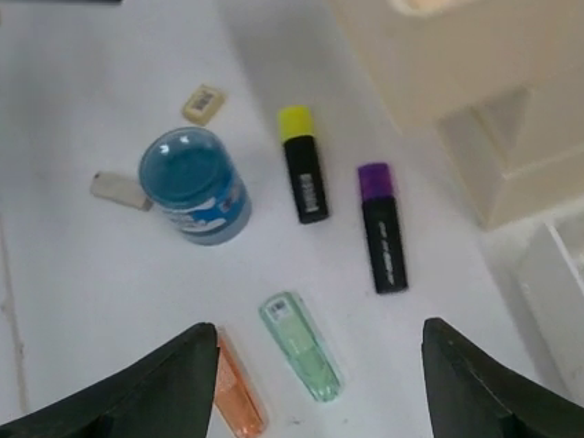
<question>To shove the blue-lidded jar toward the middle of the image, which side of it do you press on, right or left?
A) left
B) right</question>
<answer>A</answer>
<question>Which side should I shove the blue-lidded jar from, left or right, so it slides out of the frame across the closer side edge?
A) left
B) right</question>
<answer>B</answer>
